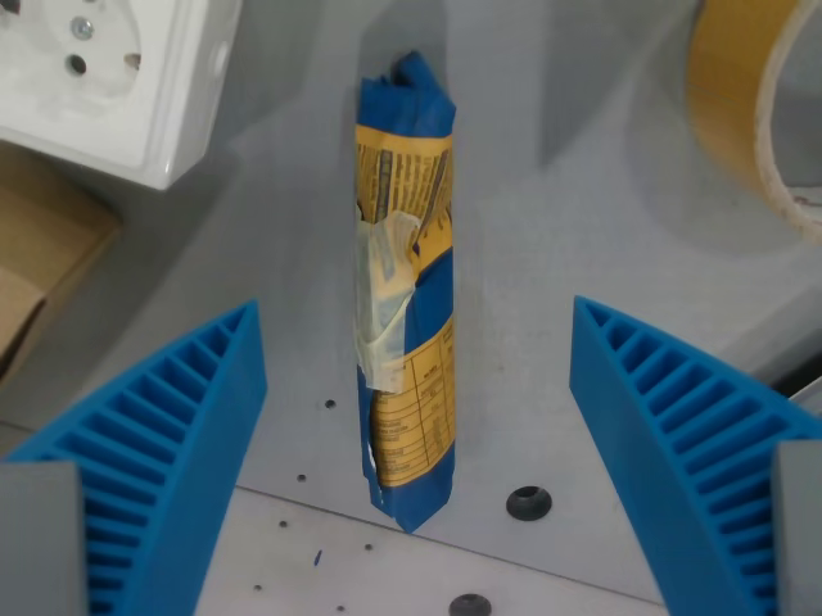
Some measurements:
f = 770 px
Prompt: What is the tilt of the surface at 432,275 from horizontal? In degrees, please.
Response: 60 degrees

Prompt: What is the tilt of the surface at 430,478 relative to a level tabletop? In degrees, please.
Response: 42 degrees

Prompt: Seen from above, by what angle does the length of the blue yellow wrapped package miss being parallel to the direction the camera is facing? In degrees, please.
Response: 0 degrees

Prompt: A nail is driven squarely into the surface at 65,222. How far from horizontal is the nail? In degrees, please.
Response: 1 degree

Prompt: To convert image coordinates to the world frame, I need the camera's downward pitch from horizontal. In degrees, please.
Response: 64 degrees

